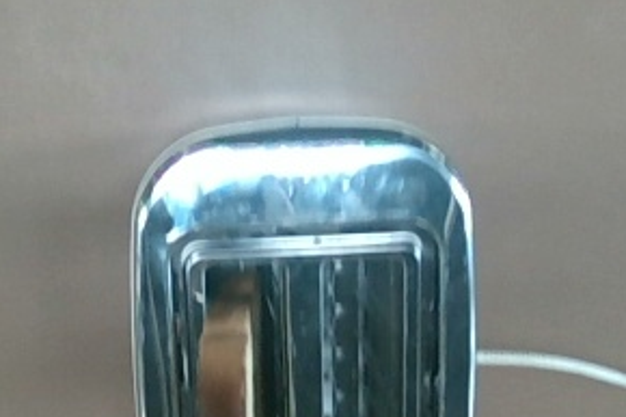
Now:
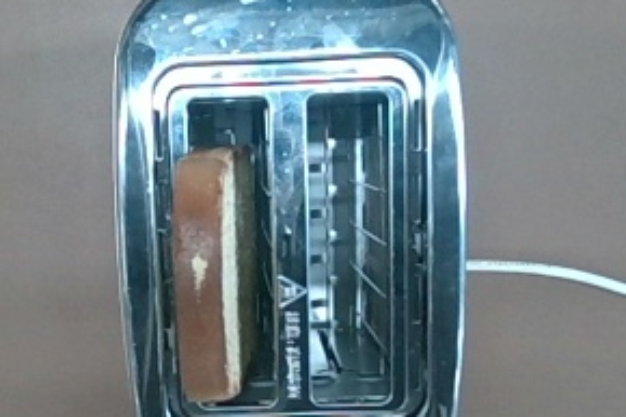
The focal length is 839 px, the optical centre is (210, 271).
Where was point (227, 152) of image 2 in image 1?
[246, 314]
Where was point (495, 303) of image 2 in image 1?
[498, 396]
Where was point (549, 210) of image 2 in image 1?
[545, 304]
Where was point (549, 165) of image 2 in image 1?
[546, 261]
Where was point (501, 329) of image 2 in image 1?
out of view
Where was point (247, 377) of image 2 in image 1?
out of view
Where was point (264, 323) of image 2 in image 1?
out of view
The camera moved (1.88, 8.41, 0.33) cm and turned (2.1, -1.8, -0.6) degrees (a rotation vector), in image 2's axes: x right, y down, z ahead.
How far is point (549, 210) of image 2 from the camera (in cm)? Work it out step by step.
Match in image 1: (545, 304)
Lens distortion: small
Corrected for the turn = (545, 304) rotated by (-2.1, 1.8, 0.6) degrees = (576, 339)
Parallax in y = 339 − 210 = 129 px
Pixels from centre = 339 − 271 = 68 px
Depth = (focal length × move down − pixels from centre × move ahead) ÷ parallax = (839 × 8.41 − 68 × 0.33) ÷ 129 = (7055.99 − 22.44) ÷ 129 = 7033.55 ÷ 129 = 54.5 cm
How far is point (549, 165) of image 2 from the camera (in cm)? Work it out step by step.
Match in image 1: (546, 261)
Lens distortion: small
Corrected for the turn = (546, 261) rotated by (-2.1, 1.8, 0.6) degrees = (577, 296)
Parallax in y = 296 − 165 = 131 px
Pixels from centre = 296 − 271 = 25 px
Depth = (focal length × move down − pixels from centre × move ahead) ÷ parallax = (839 × 8.41 − 25 × 0.33) ÷ 131 = (7055.99 − 8.25) ÷ 131 = 7047.74 ÷ 131 = 53.8 cm
